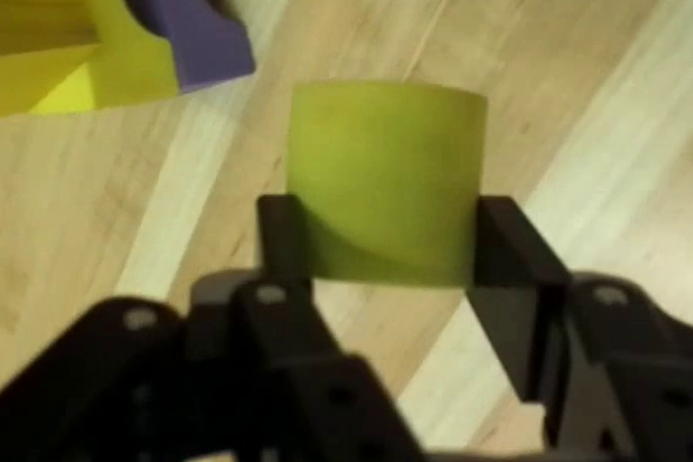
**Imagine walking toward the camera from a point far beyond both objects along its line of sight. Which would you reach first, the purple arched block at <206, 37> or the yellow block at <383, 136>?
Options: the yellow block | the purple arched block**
the purple arched block

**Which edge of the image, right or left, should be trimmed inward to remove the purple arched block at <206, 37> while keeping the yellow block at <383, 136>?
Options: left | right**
left

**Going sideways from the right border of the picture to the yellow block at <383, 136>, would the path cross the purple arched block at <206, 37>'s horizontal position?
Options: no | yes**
no

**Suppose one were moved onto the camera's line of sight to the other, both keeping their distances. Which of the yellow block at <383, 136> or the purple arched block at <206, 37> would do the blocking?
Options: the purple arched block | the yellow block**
the yellow block

